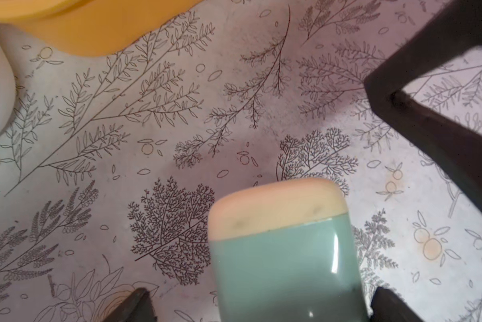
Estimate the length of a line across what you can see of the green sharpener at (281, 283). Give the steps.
Physical size ≈ 4.5 cm
Edge pixels: (216, 294), (359, 272)
Size in the image = sqrt((359 - 216)^2 + (294 - 272)^2) = 145 px
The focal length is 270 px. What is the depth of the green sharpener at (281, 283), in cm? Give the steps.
Distance from the camera = focal length * physical size / size in the image = 270 * 4.5 / 145 = 8.4 cm
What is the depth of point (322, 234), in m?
0.083
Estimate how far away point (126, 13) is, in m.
0.143
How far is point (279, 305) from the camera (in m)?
0.081
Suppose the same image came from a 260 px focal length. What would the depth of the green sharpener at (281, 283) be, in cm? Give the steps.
Distance from the camera = focal length * physical size / size in the image = 260 * 4.5 / 145 = 8.1 cm
